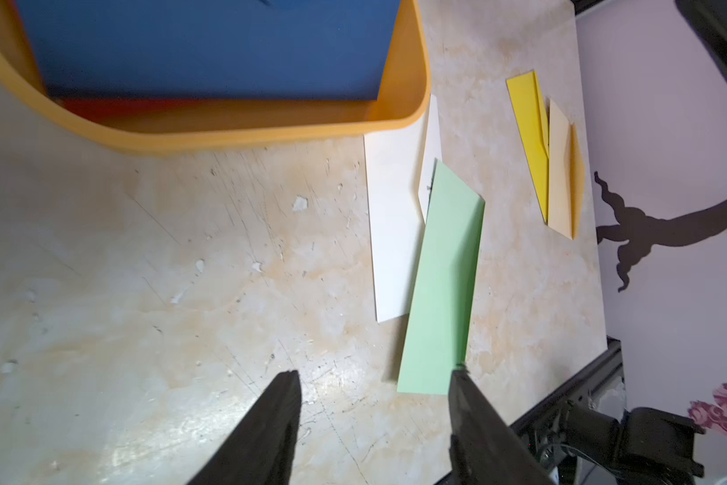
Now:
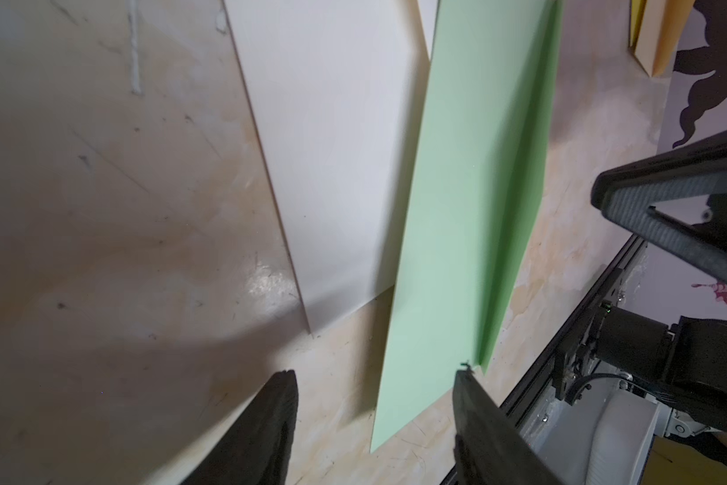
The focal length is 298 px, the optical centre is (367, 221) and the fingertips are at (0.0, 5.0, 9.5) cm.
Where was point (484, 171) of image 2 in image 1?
[450, 272]
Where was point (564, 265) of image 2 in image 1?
[522, 352]
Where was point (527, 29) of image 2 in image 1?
[466, 214]
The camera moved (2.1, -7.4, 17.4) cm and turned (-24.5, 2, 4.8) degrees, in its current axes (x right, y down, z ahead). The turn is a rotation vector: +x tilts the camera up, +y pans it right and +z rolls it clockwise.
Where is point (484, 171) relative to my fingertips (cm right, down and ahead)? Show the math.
Same point in image 1: (450, 272)
Lens distortion: small
Without the rotation = (450, 272) rotated by (24.5, -2, -4.8) degrees = (439, 136)
Disparity in x = 439 - 484 = -45 px
Pixels from centre = 439 - 367 = 72 px
Depth = (focal length · move right - pixels from centre · move ahead) / disparity = (298 · 2.1 - 72 · 17.4) / (-45) = (625.8 - 1252.8) / (-45) = -627 / (-45) = 13.9 cm
Right of the camera = (x - centre x) · depth / focal length = (484 - 367) · 13.9 / 298 = 5.5 cm
Down from the camera = (y - centre y) · depth / focal length = (171 - 221) · 13.9 / 298 = -2.3 cm
From the fingertips = (right, down, depth) - fingertips = (5.5, -2.3, 13.9) - (0.0, 5.0, 9.5) = (5.5, -7.3, 4.4) cm
Would the fingertips close on that exact spot? no
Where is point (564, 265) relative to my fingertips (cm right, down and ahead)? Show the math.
Same point in image 1: (522, 352)
Lens distortion: small
Without the rotation = (522, 352) rotated by (24.5, -2, -4.8) degrees = (502, 205)
Disparity in x = 502 - 564 = -62 px
Pixels from centre = 502 - 367 = 135 px
Depth = (focal length · move right - pixels from centre · move ahead) / disparity = (298 · 2.1 - 135 · 17.4) / (-62) = (625.8 - 2349) / (-62) = -1723.2 / (-62) = 27.8 cm
Right of the camera ≈ 18.4 cm
Down from the camera ≈ 3.8 cm
From the fingertips = (right, down, depth) - fingertips = (18.4, 3.8, 27.8) - (0.0, 5.0, 9.5) = (18.4, -1.2, 18.3) cm
Would the fingertips close on that exact spot? no
